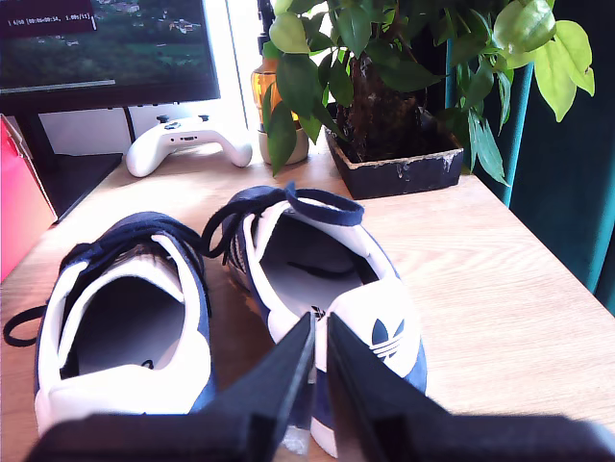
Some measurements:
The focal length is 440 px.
Locate the white game controller with one point. Answer in JSON.
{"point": [187, 140]}
Can you tell how far the potted plant at 394,115 is from the camera? Measure in cm. Answer in JSON.
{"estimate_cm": 49.1}
